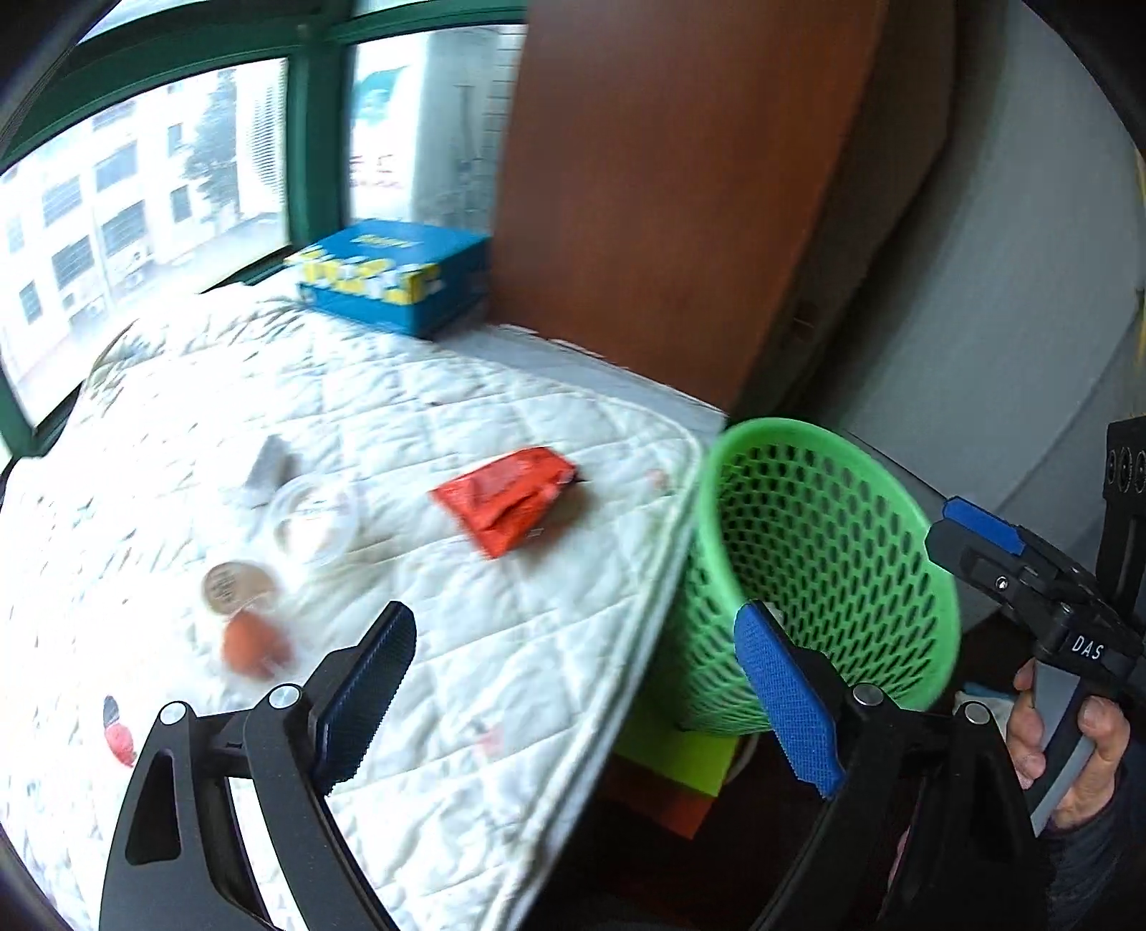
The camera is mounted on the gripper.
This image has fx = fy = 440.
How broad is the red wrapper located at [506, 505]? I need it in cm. Approximately 8.4 cm.
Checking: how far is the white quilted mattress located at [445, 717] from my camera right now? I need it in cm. The camera is 21.8 cm from the white quilted mattress located at [445, 717].
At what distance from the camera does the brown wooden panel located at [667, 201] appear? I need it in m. It's about 0.319 m away.
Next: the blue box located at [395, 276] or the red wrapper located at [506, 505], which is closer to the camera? The red wrapper, I think.
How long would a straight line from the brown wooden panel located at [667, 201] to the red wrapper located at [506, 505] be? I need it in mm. Roughly 291 mm in a straight line.
